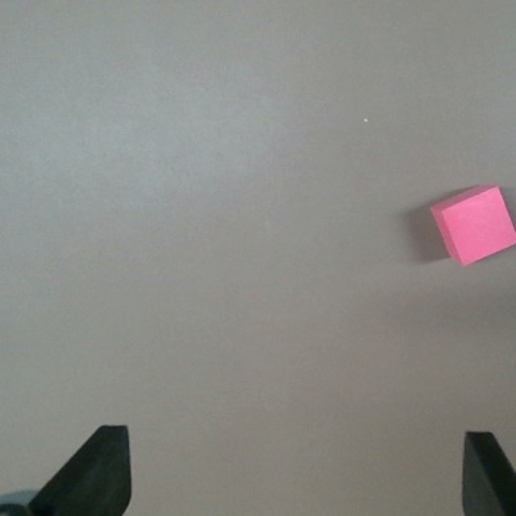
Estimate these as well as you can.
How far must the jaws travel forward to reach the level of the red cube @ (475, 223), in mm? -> 388 mm along the approach axis.
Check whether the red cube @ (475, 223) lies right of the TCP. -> yep
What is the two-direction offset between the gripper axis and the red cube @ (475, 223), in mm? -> It's 147 mm right and 52 mm up in the gripper's frame.
